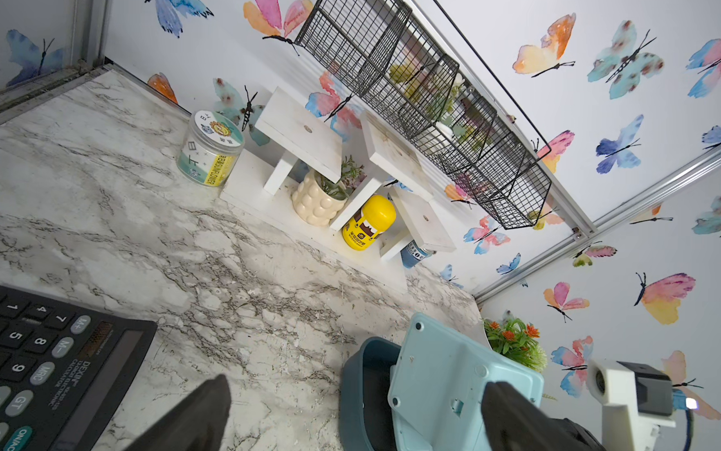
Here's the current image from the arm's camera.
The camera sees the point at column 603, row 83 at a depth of 590 mm.
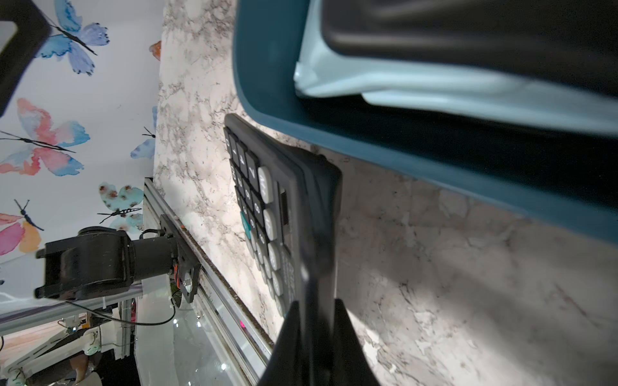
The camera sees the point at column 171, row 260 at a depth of 372 mm.
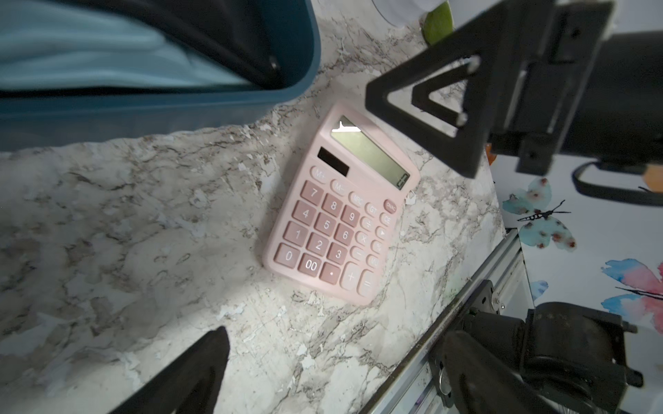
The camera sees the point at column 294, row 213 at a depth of 184 mm.
